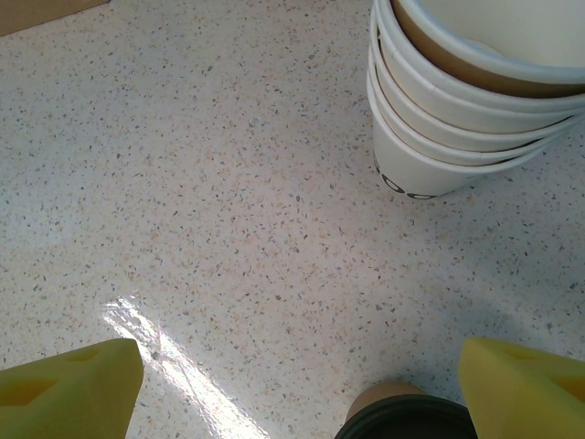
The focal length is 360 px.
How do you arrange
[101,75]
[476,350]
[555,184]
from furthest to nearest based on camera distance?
[101,75]
[555,184]
[476,350]

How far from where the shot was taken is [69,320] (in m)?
0.28

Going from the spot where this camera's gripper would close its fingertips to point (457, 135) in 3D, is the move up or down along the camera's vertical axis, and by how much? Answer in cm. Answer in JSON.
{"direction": "up", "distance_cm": 6.4}

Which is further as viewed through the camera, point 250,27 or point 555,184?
point 250,27

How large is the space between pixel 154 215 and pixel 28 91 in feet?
0.57

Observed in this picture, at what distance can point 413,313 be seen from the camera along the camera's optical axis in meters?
0.24

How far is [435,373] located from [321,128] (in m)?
0.19

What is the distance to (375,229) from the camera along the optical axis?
258 mm

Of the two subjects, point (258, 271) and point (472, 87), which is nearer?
point (472, 87)

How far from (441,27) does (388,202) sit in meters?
0.18

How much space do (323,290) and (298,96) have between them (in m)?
0.15

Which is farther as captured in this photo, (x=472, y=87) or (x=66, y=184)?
(x=66, y=184)

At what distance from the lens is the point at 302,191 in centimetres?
27.0

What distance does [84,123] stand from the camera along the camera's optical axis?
30.5 cm

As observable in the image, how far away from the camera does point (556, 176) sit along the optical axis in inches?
9.79

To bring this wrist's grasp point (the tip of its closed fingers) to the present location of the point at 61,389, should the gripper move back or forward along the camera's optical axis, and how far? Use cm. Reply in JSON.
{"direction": "back", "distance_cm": 2.8}

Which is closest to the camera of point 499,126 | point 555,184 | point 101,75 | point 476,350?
point 476,350

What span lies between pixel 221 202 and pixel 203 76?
0.11 metres

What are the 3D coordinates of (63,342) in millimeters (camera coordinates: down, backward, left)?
(92, -273, 178)

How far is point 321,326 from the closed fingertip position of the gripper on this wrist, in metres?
0.16

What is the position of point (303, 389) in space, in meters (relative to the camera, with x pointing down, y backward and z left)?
(0.114, -0.246, -0.007)

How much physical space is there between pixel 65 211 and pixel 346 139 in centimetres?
23.6

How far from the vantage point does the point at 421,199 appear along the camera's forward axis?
0.26 m

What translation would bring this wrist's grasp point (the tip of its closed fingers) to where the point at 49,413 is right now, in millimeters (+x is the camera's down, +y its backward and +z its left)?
(-2, 32, 43)

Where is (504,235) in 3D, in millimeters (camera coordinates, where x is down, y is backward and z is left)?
(9, -246, -146)

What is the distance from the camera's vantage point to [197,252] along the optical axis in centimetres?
27.2

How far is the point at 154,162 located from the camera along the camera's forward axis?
0.29 m
